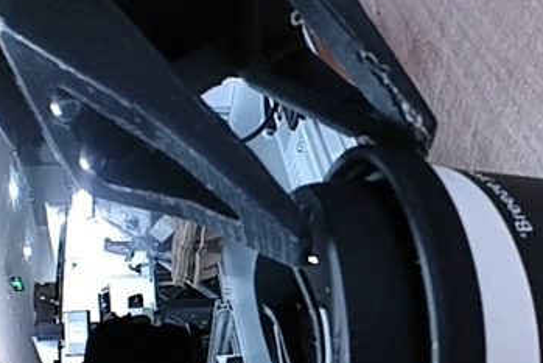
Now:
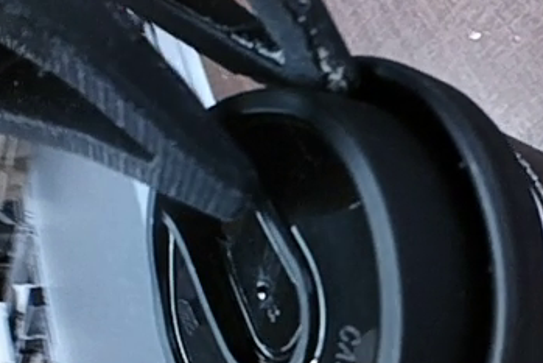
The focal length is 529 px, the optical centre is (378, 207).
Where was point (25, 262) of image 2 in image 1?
[225, 334]
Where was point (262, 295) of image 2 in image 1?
moved
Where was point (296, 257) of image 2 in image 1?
moved
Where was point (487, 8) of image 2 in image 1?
out of view
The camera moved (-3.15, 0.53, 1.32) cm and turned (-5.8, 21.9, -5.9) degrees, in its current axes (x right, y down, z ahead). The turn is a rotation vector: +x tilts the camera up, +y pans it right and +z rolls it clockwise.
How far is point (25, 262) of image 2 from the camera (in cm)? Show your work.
In image 1: (225, 334)
Lens distortion: too large to triangulate
Depth by eye ≈ 71.3 cm
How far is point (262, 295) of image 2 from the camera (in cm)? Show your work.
In image 1: it moved, so can't triangulate
Depth by eye ≈ 8.8 cm
